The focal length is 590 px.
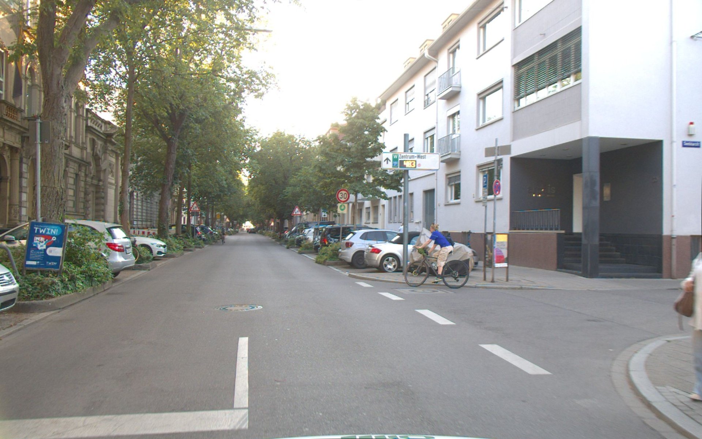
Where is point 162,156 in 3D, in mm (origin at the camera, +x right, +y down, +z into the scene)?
(-11818, -3435, 35914)

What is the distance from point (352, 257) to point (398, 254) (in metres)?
2.83

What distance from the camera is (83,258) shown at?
12.8 m

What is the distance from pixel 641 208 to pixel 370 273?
9.14 m

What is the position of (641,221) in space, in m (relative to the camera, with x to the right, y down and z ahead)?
(9.21, 0.18, 19.11)

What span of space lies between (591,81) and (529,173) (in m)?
5.76

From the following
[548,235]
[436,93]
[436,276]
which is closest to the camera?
[436,276]

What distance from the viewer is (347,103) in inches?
1000

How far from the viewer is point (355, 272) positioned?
833 inches

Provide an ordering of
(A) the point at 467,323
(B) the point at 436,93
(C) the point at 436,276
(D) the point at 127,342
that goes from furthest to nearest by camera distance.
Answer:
(B) the point at 436,93 → (C) the point at 436,276 → (A) the point at 467,323 → (D) the point at 127,342

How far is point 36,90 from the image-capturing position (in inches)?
1091

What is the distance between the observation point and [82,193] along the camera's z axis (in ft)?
114

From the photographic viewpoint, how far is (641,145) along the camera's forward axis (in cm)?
1897

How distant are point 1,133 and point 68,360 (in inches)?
783

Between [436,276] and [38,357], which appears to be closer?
[38,357]

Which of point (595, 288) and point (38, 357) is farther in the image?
point (595, 288)

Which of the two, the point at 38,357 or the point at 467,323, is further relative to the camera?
the point at 467,323

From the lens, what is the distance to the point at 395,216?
1632 inches

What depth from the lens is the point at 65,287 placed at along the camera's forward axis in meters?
11.4

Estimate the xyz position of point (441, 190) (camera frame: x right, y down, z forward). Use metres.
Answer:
(4.46, -1.29, 31.13)

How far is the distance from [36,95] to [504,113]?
21.4 meters

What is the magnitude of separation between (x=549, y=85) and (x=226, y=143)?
20.7m

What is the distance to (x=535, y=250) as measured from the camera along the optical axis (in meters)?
21.0
